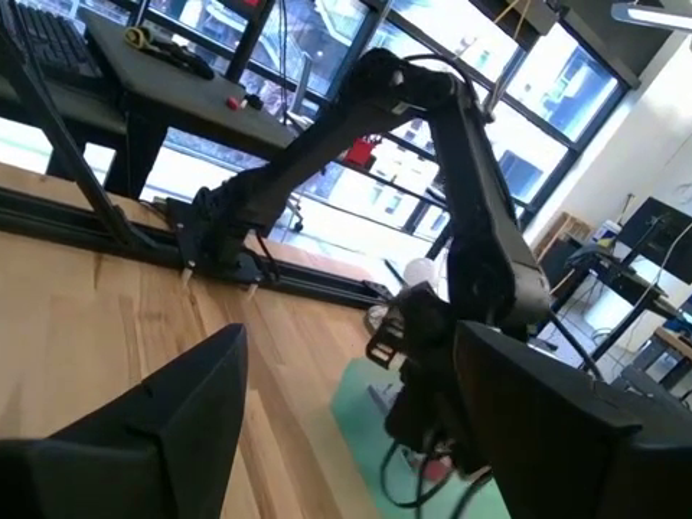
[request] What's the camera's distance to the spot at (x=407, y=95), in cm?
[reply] Approximately 46 centimeters.
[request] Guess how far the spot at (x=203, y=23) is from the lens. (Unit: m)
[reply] 2.96 meters, roughly.
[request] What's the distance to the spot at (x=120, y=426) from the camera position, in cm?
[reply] 6 centimeters, roughly.
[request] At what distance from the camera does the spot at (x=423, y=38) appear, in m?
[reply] Looks like 3.57 meters.
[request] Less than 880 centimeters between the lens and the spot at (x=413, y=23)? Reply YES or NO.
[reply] YES
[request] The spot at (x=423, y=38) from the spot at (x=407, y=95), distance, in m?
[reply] Straight line: 3.50 meters.
